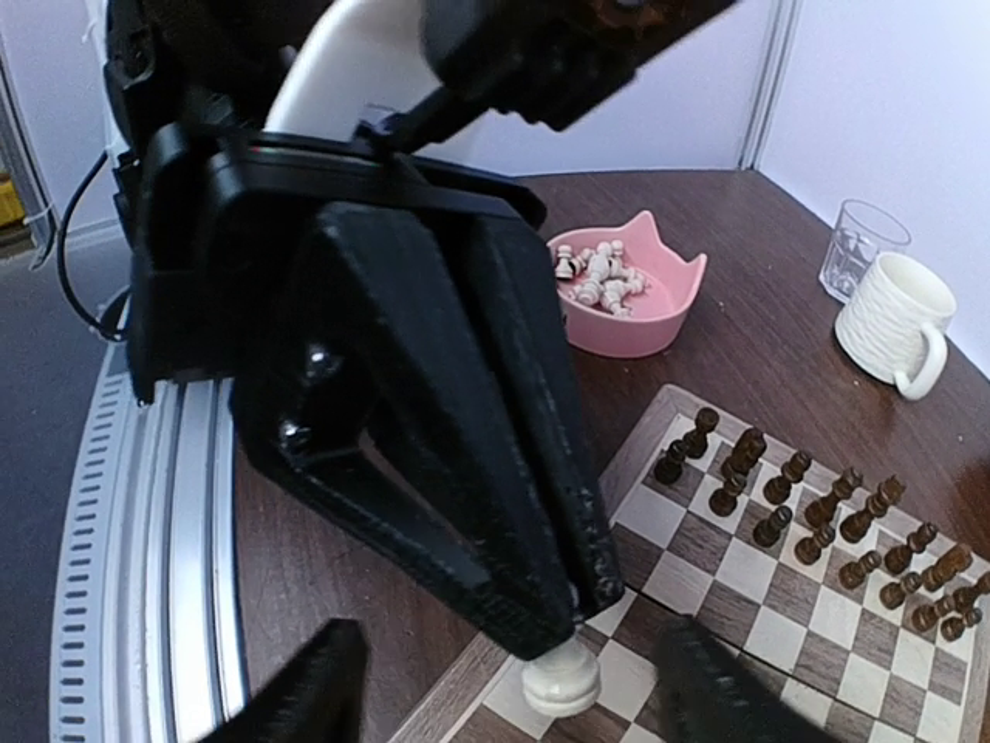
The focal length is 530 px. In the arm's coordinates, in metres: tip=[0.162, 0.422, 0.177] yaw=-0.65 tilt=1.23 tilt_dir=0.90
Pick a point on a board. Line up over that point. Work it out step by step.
Board: at (846, 658)
Going straight down, the gripper lands at: (511, 647)
Error right in the image ≈ 0.183 m
Error up in the image ≈ 0.014 m, after correcting for the viewing angle (in raw pixels, the point is below the landing spot)
Image right, in the arm's axes = (cos(yaw), sin(yaw)) = (cos(-0.65), sin(-0.65)) = (0.796, -0.605)
Image up, in the arm's axes = (-sin(yaw), cos(yaw)) = (0.605, 0.796)
Move = error right × image right + error up × image up = 0.183 × (0.796, -0.605) + 0.014 × (0.605, 0.796) = (0.154, -0.100) m
Target = tip + move = (0.162, 0.422) + (0.154, -0.100) = (0.316, 0.322) m
Distance to move = √(0.154² + (-0.100)²) = 0.184 m
Lined up already (within 0.02 m)? 0.184 ≥ 0.02, so no
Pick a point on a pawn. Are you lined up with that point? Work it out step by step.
Pawn: at (768, 533)
Going straight down, the gripper lands at: (511, 647)
Error right in the image ≈ 0.147 m
Error up in the image ≈ 0.091 m
Image right, in the arm's axes = (cos(yaw), sin(yaw)) = (cos(-0.65), sin(-0.65)) = (0.796, -0.605)
Image up, in the arm's axes = (-sin(yaw), cos(yaw)) = (0.605, 0.796)
Move = error right × image right + error up × image up = 0.147 × (0.796, -0.605) + 0.091 × (0.605, 0.796) = (0.172, -0.016) m
Target = tip + move = (0.162, 0.422) + (0.172, -0.016) = (0.334, 0.406) m
Distance to move = √(0.172² + (-0.016)²) = 0.173 m
Lined up (within 0.02 m)? 0.173 ≥ 0.02, so no
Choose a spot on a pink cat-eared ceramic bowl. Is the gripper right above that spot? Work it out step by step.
Pink cat-eared ceramic bowl: at (604, 333)
Going straight down, the gripper lands at: (511, 647)
Error right in the image ≈ 0.076 m
Error up in the image ≈ 0.259 m
Image right, in the arm's axes = (cos(yaw), sin(yaw)) = (cos(-0.65), sin(-0.65)) = (0.796, -0.605)
Image up, in the arm's axes = (-sin(yaw), cos(yaw)) = (0.605, 0.796)
Move = error right × image right + error up × image up = 0.076 × (0.796, -0.605) + 0.259 × (0.605, 0.796) = (0.217, 0.160) m
Target = tip + move = (0.162, 0.422) + (0.217, 0.160) = (0.379, 0.582) m
Distance to move = √(0.217² + 0.160²) = 0.270 m
Lined up (within 0.02 m)? 0.270 ≥ 0.02, so no
